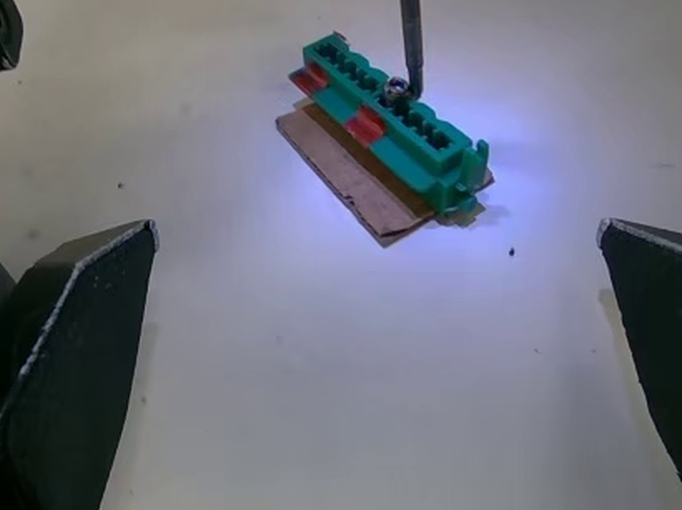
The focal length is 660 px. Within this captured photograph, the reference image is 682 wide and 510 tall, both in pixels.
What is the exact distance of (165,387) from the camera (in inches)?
4.39

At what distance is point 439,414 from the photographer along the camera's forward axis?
0.106 m

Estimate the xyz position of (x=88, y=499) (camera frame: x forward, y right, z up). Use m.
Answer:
(0.078, -0.030, -0.029)

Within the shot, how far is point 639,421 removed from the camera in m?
0.103

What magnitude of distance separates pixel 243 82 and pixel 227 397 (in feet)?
0.272

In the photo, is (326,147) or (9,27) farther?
(326,147)

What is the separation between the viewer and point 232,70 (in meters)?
0.162

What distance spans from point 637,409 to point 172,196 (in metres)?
0.096

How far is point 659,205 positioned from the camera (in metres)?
0.126

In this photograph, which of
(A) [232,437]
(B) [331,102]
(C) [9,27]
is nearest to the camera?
(C) [9,27]

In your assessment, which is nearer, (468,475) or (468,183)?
(468,475)

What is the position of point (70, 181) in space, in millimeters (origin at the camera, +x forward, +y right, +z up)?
(143, -60, 16)

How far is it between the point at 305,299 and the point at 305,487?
0.033 meters

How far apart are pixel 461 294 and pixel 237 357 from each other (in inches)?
1.62

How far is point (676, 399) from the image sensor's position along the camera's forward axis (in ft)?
0.272

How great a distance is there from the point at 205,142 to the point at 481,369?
8.0cm

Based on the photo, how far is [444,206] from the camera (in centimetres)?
12.7

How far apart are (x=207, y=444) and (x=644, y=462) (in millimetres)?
66

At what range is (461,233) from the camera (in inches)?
4.99

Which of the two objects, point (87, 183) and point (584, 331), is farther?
point (87, 183)

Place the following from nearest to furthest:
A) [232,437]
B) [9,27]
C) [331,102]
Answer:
1. [9,27]
2. [232,437]
3. [331,102]

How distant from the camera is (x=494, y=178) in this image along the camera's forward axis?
0.440 ft

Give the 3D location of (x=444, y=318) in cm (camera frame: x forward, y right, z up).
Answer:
(11.7, 1.8, -1.1)
